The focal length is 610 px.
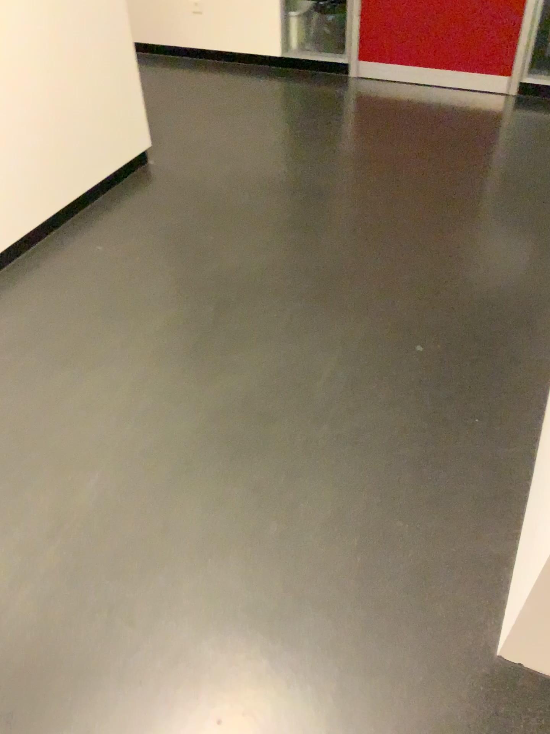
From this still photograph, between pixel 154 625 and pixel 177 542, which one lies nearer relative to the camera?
pixel 154 625

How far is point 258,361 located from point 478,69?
2.67 metres

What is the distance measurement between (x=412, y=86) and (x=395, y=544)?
3.17 m

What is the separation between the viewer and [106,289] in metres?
2.34

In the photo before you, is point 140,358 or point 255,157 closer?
point 140,358

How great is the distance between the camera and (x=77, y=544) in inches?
60.3

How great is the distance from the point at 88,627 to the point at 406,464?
2.94 ft

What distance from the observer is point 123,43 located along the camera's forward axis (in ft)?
8.91

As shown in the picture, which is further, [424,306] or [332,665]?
[424,306]

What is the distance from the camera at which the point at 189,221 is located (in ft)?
8.88

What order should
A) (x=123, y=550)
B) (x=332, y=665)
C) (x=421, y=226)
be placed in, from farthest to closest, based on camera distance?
(x=421, y=226) → (x=123, y=550) → (x=332, y=665)

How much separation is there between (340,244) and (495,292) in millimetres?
650

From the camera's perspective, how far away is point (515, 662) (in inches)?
49.5

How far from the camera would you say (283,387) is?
192cm

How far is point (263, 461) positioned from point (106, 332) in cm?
81

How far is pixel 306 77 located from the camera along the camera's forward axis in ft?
13.2

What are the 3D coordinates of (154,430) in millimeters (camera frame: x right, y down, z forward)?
(-352, 209, 1808)

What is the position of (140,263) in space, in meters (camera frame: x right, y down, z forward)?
(-0.54, -0.38, 2.46)

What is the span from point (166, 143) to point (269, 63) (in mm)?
1356

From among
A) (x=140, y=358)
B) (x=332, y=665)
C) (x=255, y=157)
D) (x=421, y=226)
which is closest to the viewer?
(x=332, y=665)

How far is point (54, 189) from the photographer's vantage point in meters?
2.56

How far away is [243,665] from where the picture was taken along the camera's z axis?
130cm

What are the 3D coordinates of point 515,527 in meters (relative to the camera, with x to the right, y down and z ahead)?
(0.60, 0.42, 1.52)
